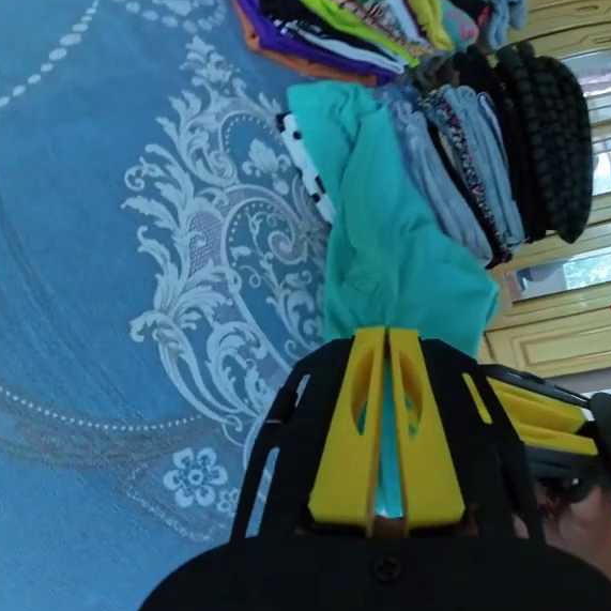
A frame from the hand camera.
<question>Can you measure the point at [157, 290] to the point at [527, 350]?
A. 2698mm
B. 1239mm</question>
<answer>A</answer>
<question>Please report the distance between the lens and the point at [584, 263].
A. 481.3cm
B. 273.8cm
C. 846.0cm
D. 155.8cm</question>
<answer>D</answer>
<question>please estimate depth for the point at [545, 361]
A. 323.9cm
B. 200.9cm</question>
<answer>B</answer>
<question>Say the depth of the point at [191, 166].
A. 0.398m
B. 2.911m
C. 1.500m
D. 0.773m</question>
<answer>A</answer>
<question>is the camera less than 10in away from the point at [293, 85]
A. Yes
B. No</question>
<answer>B</answer>
